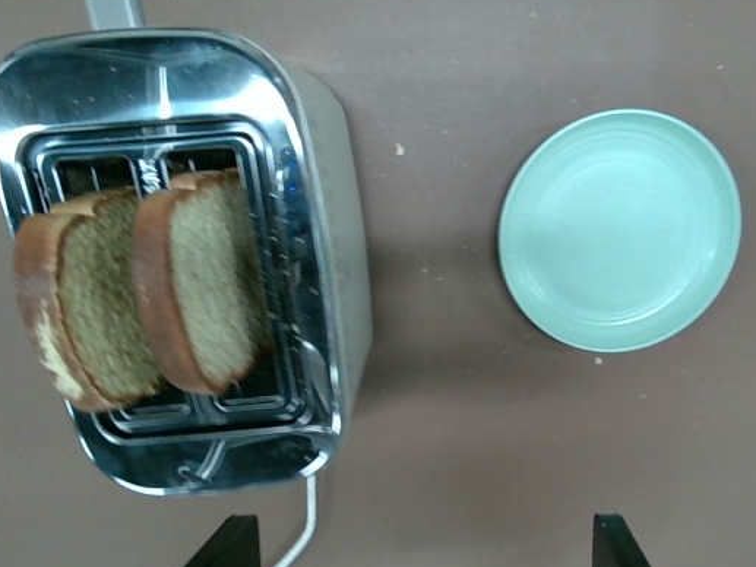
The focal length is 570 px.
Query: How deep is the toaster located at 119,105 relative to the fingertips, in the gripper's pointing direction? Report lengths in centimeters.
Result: 11.2 centimeters
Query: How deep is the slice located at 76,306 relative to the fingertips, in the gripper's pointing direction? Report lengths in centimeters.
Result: 9.6 centimeters
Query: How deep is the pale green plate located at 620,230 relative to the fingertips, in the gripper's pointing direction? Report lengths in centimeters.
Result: 32.5 centimeters
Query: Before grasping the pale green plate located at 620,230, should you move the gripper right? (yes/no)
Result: yes
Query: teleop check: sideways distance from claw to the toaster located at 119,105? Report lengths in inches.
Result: left by 6.0 inches
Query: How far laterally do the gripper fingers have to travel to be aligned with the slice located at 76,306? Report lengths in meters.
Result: left by 0.166 meters
